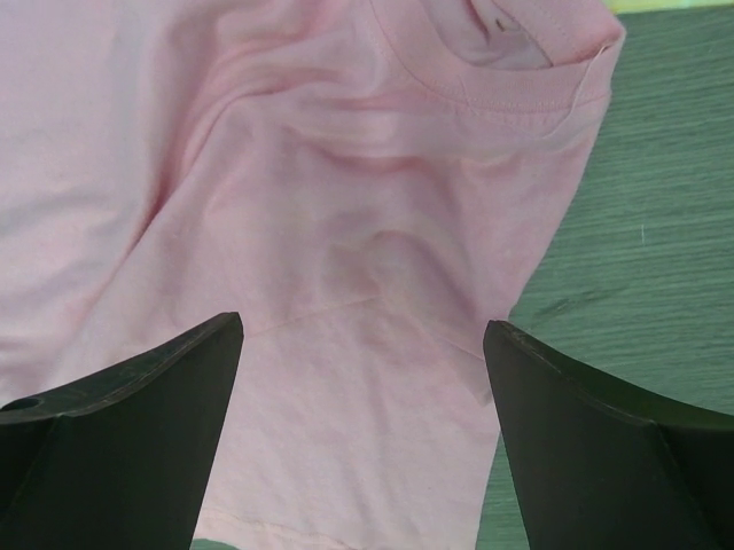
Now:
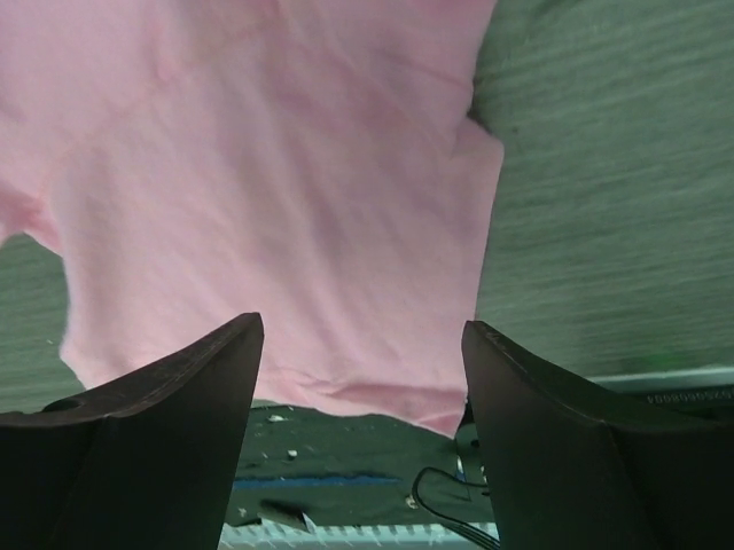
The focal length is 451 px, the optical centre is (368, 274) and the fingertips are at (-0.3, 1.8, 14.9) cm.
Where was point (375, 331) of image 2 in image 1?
[403, 509]
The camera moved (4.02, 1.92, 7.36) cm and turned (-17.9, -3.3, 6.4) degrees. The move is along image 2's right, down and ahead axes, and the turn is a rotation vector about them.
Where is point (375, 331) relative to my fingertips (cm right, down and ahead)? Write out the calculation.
Same point in image 1: (403, 509)
Lens distortion: small
Corrected for the turn = (403, 509) rotated by (17.9, 3.3, -6.4) degrees = (441, 346)
Disparity in x = 441 - 375 = 66 px
Pixels from centre = 441 - 368 = 73 px
Depth = (focal length × move right - pixels from centre × move ahead) / disparity = (451 × 4.02 - 73 × 7.36) / 66 = (1813.02 - 537.28) / 66 = 1275.74 / 66 = 19.3 cm
Right of the camera = (x - centre x) × depth / focal length = (375 - 368) × 19.3 / 451 = 0.3 cm
Down from the camera = (y - centre y) × depth / focal length = (331 - 274) × 19.3 / 451 = 2.4 cm
From the fingertips = (right, down, depth) - fingertips = (0.3, 2.4, 19.3) - (-0.3, 1.8, 14.9) = (0.6, 0.6, 4.4) cm
Between the fingers? no
